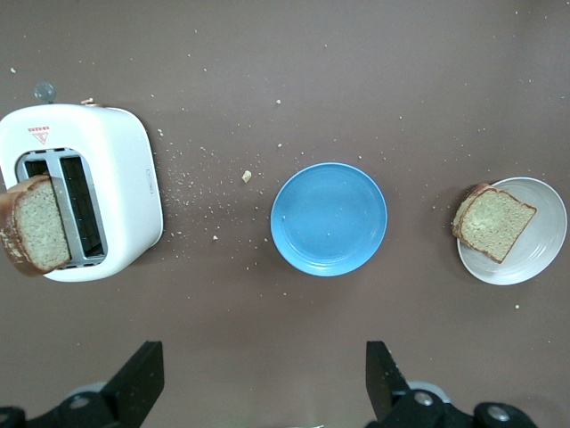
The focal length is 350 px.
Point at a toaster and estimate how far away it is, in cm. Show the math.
Pixel: (92, 147)
Opposite edges: (64, 104), (99, 278)
Apparent size = sqrt((99 - 64)^2 + (278 - 104)^2) = 177 px
Actual size: about 21.6 cm
Distance = focal length * actual size / apparent size = 350 * 21.6 / 177 = 42.7 cm
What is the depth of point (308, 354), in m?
0.667
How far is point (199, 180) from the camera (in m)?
0.580
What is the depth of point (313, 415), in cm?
70.2
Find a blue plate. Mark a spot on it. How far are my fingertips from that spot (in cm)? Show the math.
Where the fingertips would meet: pixel (266, 348), depth: about 16.4 cm
Blue plate: pixel (329, 214), depth: about 59.7 cm
Ahead = object depth - fingertip depth = 59.7 - 16.4 = 43.3 cm
Right of the fingertips: about 8.3 cm
Down from the fingertips: about -6.9 cm
Distance = sqrt(ahead^2 + right^2 + down^2) = sqrt(43.3^2 + 8.3^2 + (-6.9)^2) = 44.6 cm
